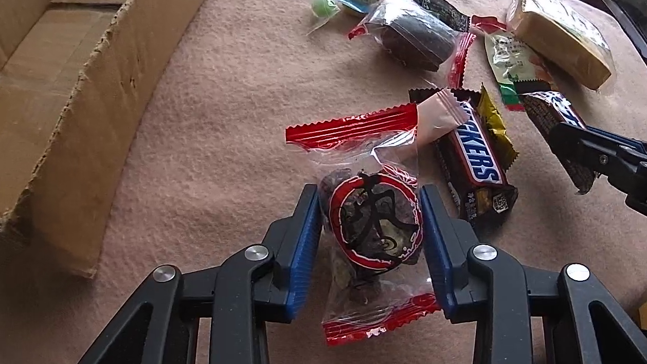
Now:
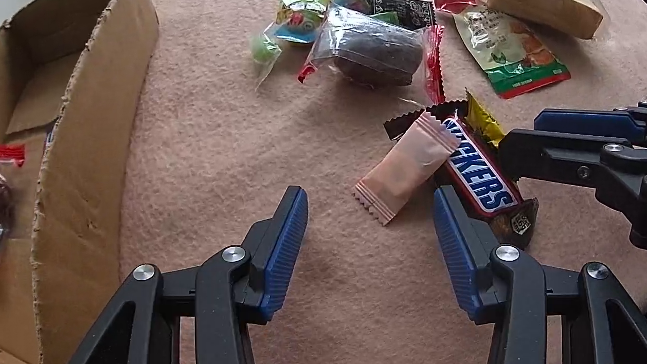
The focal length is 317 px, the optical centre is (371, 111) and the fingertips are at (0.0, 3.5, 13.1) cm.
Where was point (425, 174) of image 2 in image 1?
[434, 135]
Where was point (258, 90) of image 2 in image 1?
[309, 36]
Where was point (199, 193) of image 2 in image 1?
[237, 96]
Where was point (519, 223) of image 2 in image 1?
[499, 202]
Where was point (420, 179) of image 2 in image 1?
[429, 138]
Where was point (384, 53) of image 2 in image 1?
[425, 37]
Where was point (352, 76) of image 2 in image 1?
[391, 49]
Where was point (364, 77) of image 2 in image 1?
[401, 54]
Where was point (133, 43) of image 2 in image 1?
out of view
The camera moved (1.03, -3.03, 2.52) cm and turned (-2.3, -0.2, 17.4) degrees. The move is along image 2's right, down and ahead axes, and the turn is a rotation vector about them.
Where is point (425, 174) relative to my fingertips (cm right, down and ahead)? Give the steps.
Match in image 1: (434, 135)
Lens distortion: small
Corrected for the turn = (434, 135) rotated by (2.3, 0.2, -17.4) degrees = (437, 102)
Disparity in y = 102 - 174 = -72 px
Pixels from centre = 102 - 111 = -9 px
Depth = (focal length * move down - pixels from centre * move ahead) / disparity = (317 * (-3.03) - (-9) * 2.52) / (-72) = (-960.51 - (-22.68)) / (-72) = -937.83 / (-72) = 13.0 cm
Right of the camera = (x - centre x) * depth / focal length = (425 - 371) * 13.0 / 317 = 2.2 cm
Down from the camera = (y - centre y) * depth / focal length = (174 - 111) * 13.0 / 317 = 2.6 cm
From the fingertips = (right, down, depth) - fingertips = (2.2, 2.6, 13.0) - (0.0, 3.5, 13.1) = (2.2, -0.9, -0.1) cm
Would closing now pinch that exact spot? maybe
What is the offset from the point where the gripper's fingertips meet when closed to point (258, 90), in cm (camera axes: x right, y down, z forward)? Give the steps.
Match in image 1: (309, 36)
Lens distortion: small
Corrected for the turn = (309, 36) rotated by (2.3, 0.2, -17.4) degrees = (288, 45)
Disparity in y = 45 - 90 = -45 px
Pixels from centre = 45 - 111 = -66 px
Depth = (focal length * move down - pixels from centre * move ahead) / disparity = (317 * (-3.03) - (-66) * 2.52) / (-45) = (-960.51 - (-166.32)) / (-45) = -794.19 / (-45) = 17.6 cm
Right of the camera: about -6.6 cm
Down from the camera: about -1.2 cm
From the fingertips = (right, down, depth) - fingertips = (-6.6, -1.2, 17.6) - (0.0, 3.5, 13.1) = (-6.6, -4.7, 4.5) cm
Would closing now pinch that exact spot? no
